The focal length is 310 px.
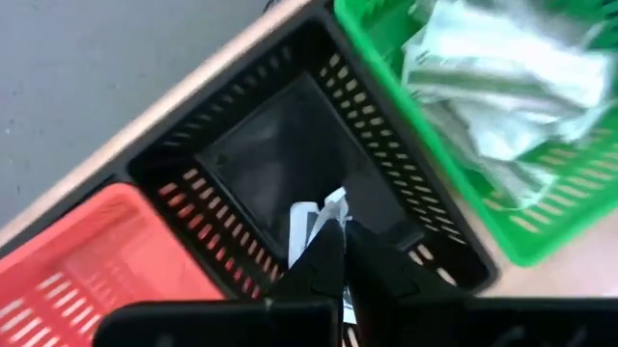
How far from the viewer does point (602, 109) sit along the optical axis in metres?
0.154

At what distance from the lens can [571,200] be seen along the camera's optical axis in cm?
15.4

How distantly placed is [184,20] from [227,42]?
1.01 inches

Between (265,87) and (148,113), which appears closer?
(265,87)

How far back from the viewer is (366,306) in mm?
78

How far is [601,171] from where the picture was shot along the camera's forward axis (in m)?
0.155

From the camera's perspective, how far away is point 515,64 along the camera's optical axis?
0.466 feet

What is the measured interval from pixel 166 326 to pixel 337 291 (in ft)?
0.112

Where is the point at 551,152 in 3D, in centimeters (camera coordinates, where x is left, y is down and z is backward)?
(-13.8, -1.4, -17.8)

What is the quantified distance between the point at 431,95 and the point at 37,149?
0.756ft

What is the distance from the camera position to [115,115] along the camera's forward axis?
18.6 cm

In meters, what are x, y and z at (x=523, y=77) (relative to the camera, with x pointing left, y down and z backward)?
(-0.099, -0.046, -0.144)

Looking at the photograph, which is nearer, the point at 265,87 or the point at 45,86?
the point at 265,87

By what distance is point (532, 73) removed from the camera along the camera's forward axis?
0.469ft

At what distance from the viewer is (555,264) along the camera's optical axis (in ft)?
0.688

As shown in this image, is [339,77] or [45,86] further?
[45,86]

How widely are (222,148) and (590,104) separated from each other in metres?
0.186

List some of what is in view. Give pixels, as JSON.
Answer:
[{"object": "small white packet", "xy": [311, 221]}]
